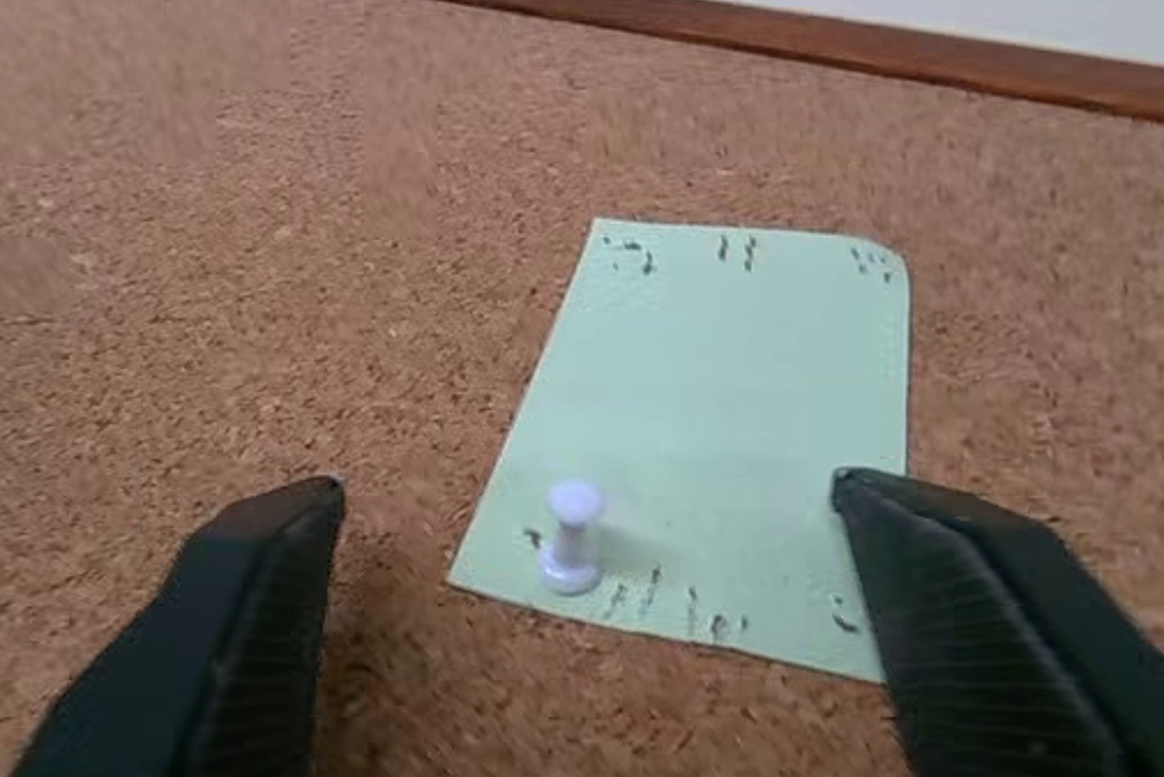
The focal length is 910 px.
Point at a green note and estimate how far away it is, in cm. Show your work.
Pixel: (734, 436)
Opposite edges: (525, 389), (904, 468)
Apparent size = √((904 - 525)² + (468 - 389)²) = 387 px
True size ≈ 5.0 cm
Distance from the camera = focal length · true size / apparent size = 910 · 5.0 / 387 = 11.8 cm
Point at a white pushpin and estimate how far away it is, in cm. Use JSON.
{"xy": [575, 538], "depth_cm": 10.1}
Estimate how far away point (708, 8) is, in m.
0.20
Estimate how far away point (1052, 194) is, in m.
0.15
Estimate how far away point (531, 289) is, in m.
0.14
